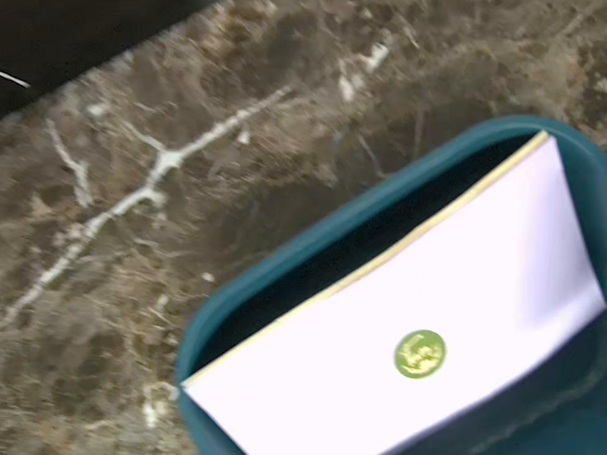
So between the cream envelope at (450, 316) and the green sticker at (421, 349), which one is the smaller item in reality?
green sticker
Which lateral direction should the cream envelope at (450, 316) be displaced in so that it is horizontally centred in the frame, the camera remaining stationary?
left
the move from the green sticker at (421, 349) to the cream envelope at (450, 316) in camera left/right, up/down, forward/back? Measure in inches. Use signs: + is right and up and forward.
0.6, 0.7, -0.2
